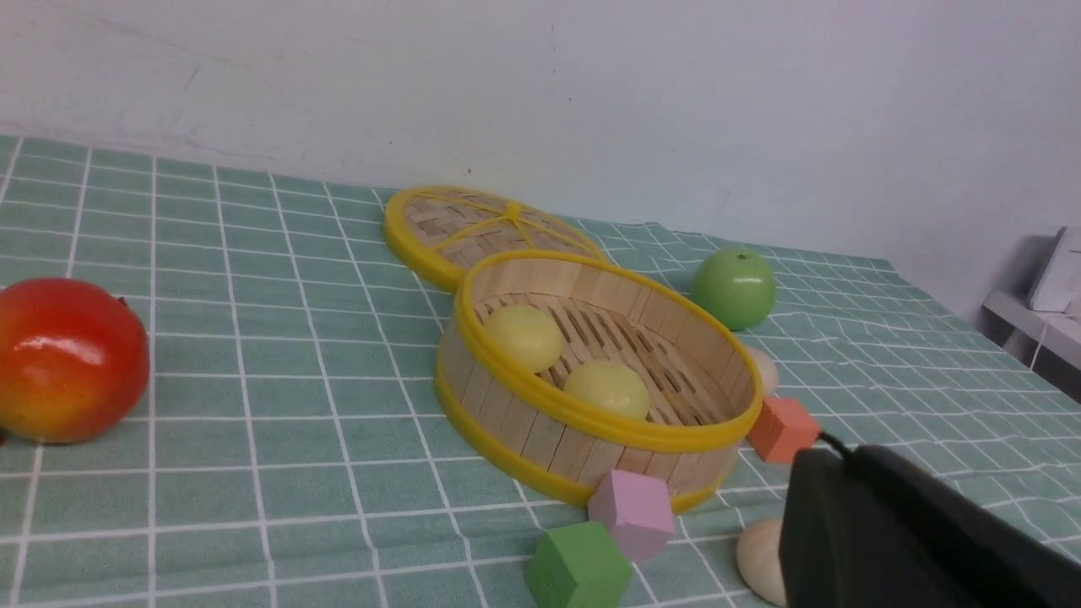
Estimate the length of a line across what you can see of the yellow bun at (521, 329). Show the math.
True size ≈ 5.2 cm
Edge pixels: (498, 309), (557, 360)
Apparent size = √((557 - 498)² + (360 - 309)²) = 78 px
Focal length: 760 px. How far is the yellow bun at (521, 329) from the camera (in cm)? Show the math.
Distance from the camera = focal length × true size / apparent size = 760 × 5.2 / 78 = 50.7 cm
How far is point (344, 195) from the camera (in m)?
0.73
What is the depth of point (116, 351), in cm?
36.0
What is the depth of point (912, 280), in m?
1.22
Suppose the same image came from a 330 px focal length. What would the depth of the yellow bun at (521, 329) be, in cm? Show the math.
Distance from the camera = focal length × true size / apparent size = 330 × 5.2 / 78 = 22.0 cm
